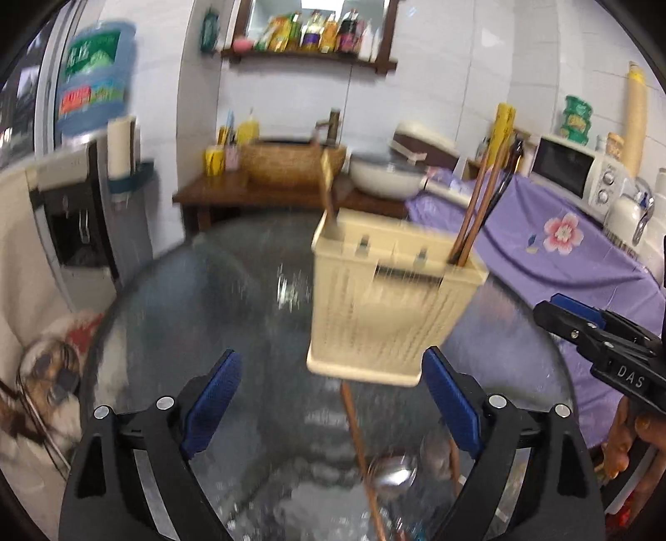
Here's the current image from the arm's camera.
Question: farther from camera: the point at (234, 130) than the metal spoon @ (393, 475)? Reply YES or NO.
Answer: YES.

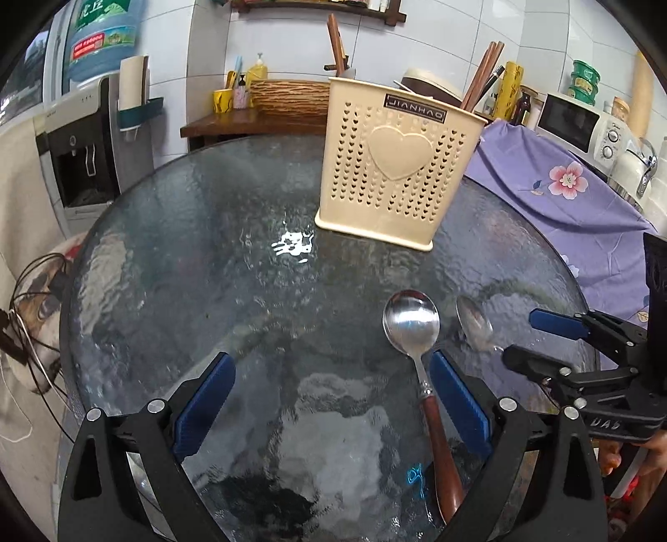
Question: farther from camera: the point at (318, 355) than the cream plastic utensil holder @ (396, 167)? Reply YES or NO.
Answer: NO.

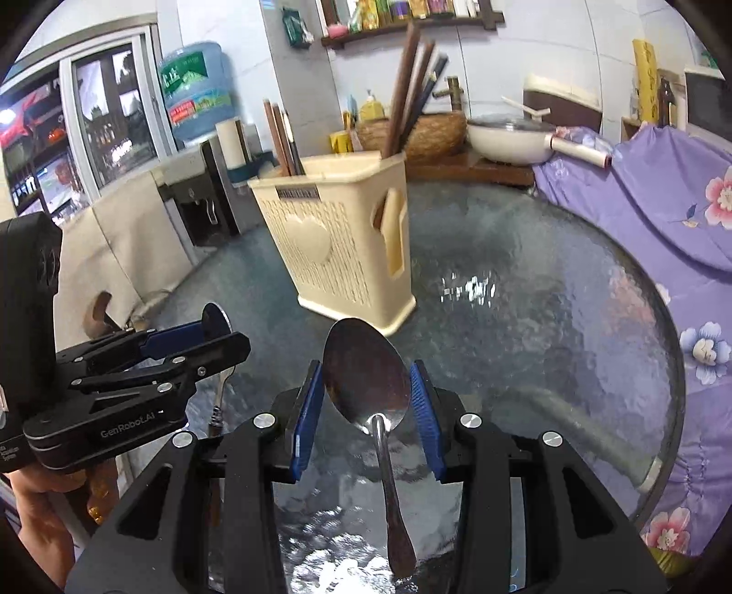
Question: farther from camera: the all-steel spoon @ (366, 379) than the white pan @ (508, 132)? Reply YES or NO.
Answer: NO.

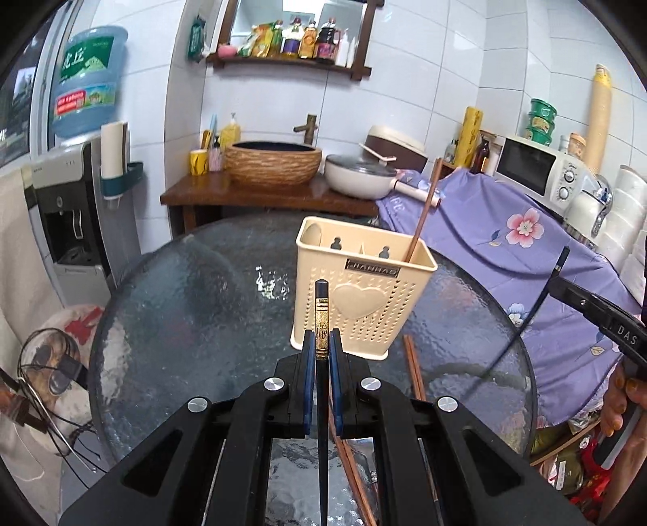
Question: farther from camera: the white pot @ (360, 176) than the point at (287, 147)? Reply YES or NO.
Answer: NO.

